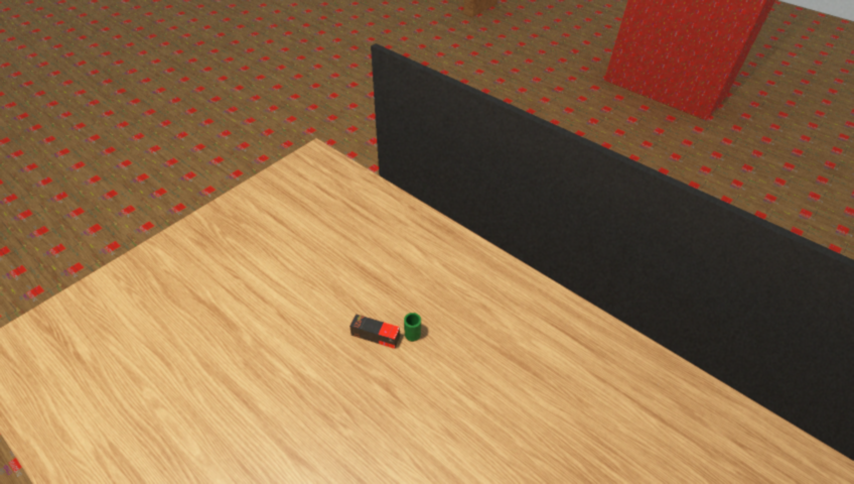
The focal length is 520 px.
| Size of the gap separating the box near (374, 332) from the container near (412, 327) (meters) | 0.007 m |
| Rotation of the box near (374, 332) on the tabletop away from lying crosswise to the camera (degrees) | 18 degrees |
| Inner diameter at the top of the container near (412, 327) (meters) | 0.024 m |
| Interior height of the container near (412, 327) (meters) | 0.044 m |
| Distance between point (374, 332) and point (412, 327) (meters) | 0.070 m |
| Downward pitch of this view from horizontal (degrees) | 48 degrees |
